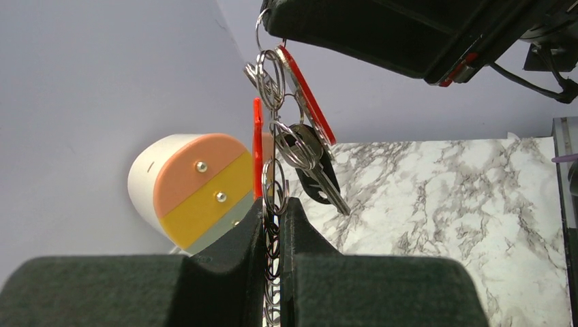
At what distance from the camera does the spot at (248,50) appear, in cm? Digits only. 87.8
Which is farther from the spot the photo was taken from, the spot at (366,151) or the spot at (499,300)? spot at (366,151)
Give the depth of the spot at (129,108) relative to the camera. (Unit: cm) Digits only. 63.7
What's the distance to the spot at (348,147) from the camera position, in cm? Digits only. 82.2
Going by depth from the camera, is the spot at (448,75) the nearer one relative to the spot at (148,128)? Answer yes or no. Yes.
